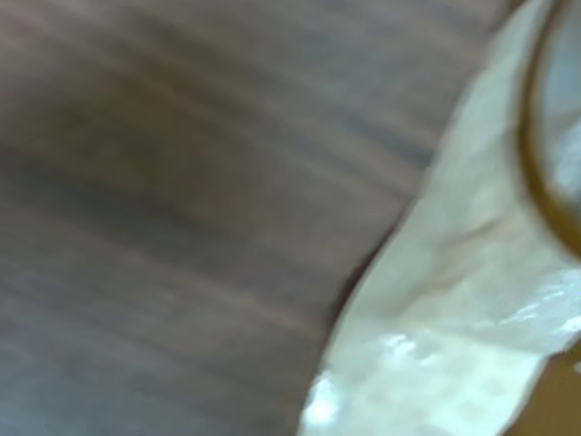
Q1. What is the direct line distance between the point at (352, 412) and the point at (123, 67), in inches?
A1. approximately 3.7 inches

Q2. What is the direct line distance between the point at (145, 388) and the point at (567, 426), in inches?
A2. approximately 4.0 inches

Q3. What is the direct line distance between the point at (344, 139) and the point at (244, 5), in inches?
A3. approximately 1.4 inches

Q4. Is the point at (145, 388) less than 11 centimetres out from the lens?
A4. no

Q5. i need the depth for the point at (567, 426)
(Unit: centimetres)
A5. approximately 15.7 centimetres

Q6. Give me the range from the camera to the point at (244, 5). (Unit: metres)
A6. approximately 0.136 metres

